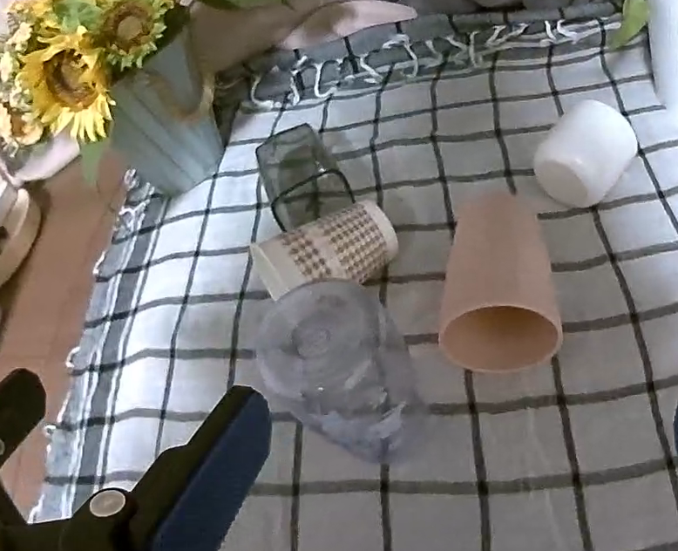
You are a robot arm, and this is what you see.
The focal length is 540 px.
In this photo, of the spot at pixel [510, 83] and the spot at pixel [556, 246], the one closer to the camera is the spot at pixel [556, 246].
Seen from the camera, of the spot at pixel [432, 519] and the spot at pixel [200, 187] the further one is the spot at pixel [200, 187].
From the look of it, the spot at pixel [393, 379] is 250 mm from the camera.
The segment joining the spot at pixel [200, 187] and the spot at pixel [556, 246] has a length of 372 mm.
The spot at pixel [145, 7] has a depth from the camera of 371 mm.
